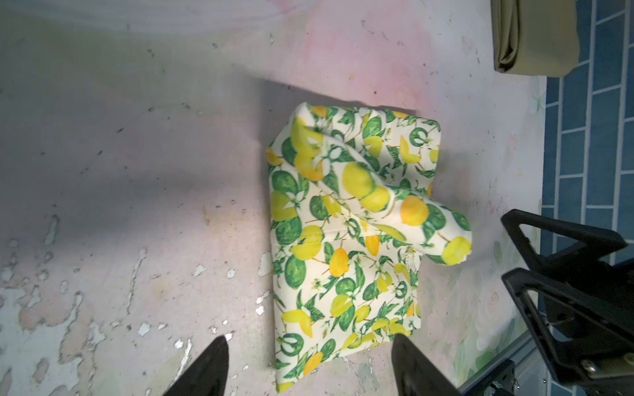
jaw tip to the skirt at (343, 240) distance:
11.1 centimeters
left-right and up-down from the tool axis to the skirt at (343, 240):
right: 2.9 centimeters, down: 2.7 centimeters
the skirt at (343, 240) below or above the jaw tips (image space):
above
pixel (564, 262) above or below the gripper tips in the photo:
above
